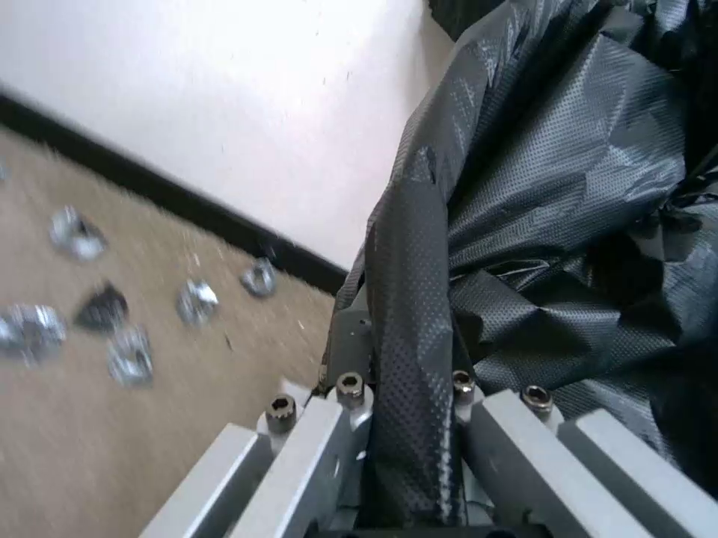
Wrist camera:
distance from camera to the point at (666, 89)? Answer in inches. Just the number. 6.9
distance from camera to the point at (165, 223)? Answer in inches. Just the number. 22.4
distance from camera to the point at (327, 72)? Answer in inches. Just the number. 18.2
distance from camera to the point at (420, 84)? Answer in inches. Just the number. 18.5
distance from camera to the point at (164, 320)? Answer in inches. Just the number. 19.9
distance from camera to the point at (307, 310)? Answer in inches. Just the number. 25.3
